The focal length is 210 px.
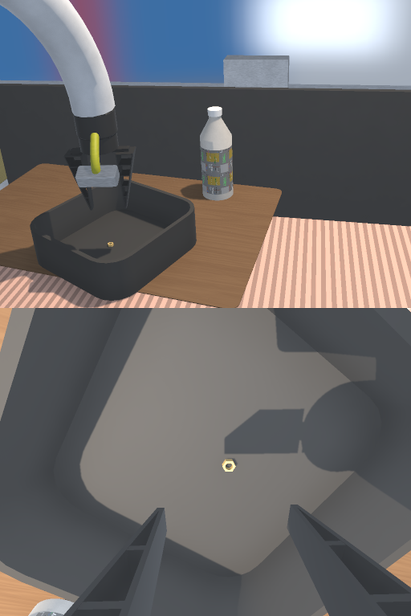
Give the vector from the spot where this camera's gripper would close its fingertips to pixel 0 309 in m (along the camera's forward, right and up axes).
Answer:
(0.043, -0.149, 0.130)

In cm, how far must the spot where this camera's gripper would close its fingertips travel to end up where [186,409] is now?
9.7

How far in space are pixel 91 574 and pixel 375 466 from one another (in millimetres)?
237

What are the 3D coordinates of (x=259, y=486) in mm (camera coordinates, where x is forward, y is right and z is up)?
(193, 49, -22)

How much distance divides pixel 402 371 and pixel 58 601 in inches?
14.57

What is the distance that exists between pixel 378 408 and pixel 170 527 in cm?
20.4

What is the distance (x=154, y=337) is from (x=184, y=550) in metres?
0.193

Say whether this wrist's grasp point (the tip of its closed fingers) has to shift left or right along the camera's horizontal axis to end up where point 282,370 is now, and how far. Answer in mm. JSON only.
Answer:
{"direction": "right", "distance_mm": 46}

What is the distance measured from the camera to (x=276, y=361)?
154 mm

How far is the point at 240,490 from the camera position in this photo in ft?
0.638

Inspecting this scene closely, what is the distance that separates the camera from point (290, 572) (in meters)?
0.188

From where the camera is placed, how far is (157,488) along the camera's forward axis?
193 mm

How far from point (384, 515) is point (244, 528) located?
0.358 ft

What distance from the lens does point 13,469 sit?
133 mm

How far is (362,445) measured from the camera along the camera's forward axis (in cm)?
17.8

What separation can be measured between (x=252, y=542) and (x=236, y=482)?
7.2 centimetres

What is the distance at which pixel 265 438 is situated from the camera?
0.176 m

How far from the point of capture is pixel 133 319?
14.4 centimetres

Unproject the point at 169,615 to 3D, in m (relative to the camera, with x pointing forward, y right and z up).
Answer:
(0.171, -0.029, -0.123)

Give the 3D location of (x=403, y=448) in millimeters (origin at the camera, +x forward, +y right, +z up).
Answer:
(154, 143, 9)

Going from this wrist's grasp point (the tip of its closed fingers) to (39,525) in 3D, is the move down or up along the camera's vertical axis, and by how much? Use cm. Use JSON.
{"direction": "down", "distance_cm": 2.2}

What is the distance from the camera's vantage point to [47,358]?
106mm
